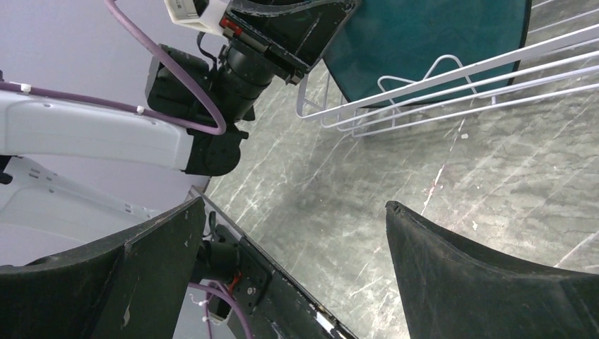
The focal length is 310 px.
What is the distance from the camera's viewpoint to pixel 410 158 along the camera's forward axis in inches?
14.71

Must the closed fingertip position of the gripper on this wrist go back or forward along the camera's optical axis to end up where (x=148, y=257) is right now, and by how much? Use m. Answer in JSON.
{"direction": "back", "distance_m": 0.052}

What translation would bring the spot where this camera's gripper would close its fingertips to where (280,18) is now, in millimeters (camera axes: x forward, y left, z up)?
(142, 18, 161)

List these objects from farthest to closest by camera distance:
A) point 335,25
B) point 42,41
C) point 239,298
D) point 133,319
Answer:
point 42,41, point 239,298, point 335,25, point 133,319

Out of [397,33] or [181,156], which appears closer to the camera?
[397,33]

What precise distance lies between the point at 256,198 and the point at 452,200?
0.347m

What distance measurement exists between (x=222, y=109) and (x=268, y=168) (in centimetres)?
22.1

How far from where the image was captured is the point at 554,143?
0.906 ft

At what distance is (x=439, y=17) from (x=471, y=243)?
0.784 feet

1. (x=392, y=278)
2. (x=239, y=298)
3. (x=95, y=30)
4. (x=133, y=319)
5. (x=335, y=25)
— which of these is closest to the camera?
(x=133, y=319)

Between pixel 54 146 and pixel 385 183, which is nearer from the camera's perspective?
pixel 54 146

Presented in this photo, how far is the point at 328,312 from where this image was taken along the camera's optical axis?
383mm

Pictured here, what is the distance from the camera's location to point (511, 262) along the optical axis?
0.249 feet

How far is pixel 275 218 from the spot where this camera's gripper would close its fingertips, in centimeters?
37.1

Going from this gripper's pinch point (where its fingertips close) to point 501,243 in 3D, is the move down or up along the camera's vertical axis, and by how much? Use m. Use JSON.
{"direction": "down", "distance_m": 0.050}

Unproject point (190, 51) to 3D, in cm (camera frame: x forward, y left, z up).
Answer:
(68.5, 25.8, 26.3)

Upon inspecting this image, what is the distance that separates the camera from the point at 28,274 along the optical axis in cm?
5.6

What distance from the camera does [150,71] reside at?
330 millimetres

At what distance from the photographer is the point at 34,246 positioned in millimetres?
604

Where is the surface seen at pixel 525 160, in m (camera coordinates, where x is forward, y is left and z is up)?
(0.287, -0.208, 0.007)

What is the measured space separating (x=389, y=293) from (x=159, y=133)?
308mm

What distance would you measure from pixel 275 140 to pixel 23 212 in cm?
37.4

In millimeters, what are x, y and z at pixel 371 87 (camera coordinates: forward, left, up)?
(340, -74, 90)

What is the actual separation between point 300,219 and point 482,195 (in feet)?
0.832

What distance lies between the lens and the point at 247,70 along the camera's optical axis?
329mm

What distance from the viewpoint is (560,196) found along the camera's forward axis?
260mm
